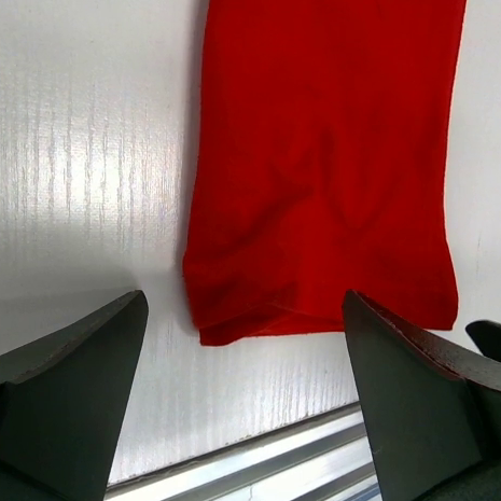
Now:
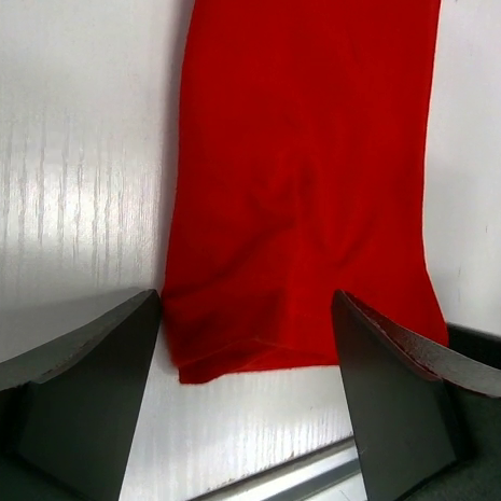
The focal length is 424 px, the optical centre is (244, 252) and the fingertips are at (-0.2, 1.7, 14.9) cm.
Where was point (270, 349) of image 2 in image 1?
[288, 314]
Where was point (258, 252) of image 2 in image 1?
[276, 220]
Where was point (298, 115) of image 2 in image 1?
[318, 84]
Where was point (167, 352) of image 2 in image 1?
[189, 314]
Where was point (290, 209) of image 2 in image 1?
[309, 178]
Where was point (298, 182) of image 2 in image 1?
[317, 151]
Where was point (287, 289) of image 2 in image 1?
[304, 256]
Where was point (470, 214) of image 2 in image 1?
[493, 184]
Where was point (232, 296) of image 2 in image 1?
[251, 262]
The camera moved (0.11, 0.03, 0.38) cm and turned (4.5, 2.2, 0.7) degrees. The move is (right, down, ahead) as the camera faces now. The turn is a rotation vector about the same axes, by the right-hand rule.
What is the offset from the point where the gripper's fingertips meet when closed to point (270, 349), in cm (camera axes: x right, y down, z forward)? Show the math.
In image 1: (288, 314)
Lens distortion: small
With the camera's turn undone = (288, 314) rotated by (-4.5, -2.2, -0.7) degrees = (273, 348)
Shift in x = 273 - 270 = 3 px, too small to triangulate
Estimated depth: about 16.9 cm
Right of the camera = (x - centre x) * depth / focal length = (270 - 244) * 16.9 / 424 = 1.0 cm
Down from the camera = (y - centre y) * depth / focal length = (349 - 252) * 16.9 / 424 = 3.9 cm
Offset = (right, down, depth) - fingertips = (1.0, 3.9, 16.9) - (-0.2, 1.7, 14.9) = (1.2, 2.2, 2.0) cm
Would the fingertips close on that exact spot? no
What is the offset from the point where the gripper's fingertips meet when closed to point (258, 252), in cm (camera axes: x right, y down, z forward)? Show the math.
In image 1: (276, 220)
Lens distortion: small
With the camera's turn undone = (276, 220) rotated by (-4.5, -2.2, -0.7) degrees = (259, 253)
Shift in x = 259 - 258 = 1 px, too small to triangulate
Estimated depth: about 15.9 cm
Right of the camera = (x - centre x) * depth / focal length = (258 - 244) * 15.9 / 424 = 0.5 cm
Down from the camera = (y - centre y) * depth / focal length = (252 - 252) * 15.9 / 424 = 0.0 cm
Offset = (right, down, depth) - fingertips = (0.5, 0.0, 15.9) - (-0.2, 1.7, 14.9) = (0.7, -1.7, 1.0) cm
Would the fingertips close on that exact spot? no
